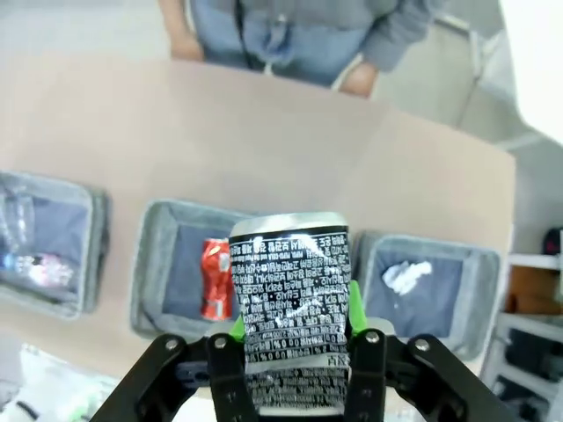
Measure the straight-line distance from the surface at (474, 60) to the surface at (336, 372). Use a full sentence.
The segment joining the surface at (474, 60) and the surface at (336, 372) has a length of 84.3 inches.

What's the depth to the surface at (125, 234)? Use a full sentence.
In this image, the depth of the surface at (125, 234) is roughly 20.2 inches.

I want to know how far the surface at (391, 170) is from the camera. Use a full sentence.
Relative to the camera, the surface at (391, 170) sits at a depth of 22.3 inches.

